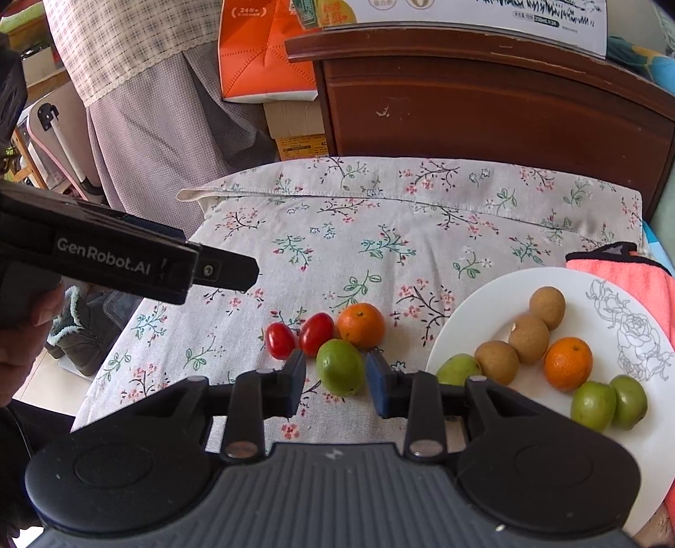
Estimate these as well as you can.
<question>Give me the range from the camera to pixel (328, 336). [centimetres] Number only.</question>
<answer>20.2</answer>
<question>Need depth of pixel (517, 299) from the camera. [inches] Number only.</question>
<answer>7.6</answer>
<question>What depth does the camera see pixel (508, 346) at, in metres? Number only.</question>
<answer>0.158</answer>
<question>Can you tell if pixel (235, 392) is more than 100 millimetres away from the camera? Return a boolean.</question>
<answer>False</answer>
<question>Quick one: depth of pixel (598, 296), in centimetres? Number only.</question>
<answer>17.4</answer>
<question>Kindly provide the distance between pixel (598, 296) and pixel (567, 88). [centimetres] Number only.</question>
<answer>20.9</answer>
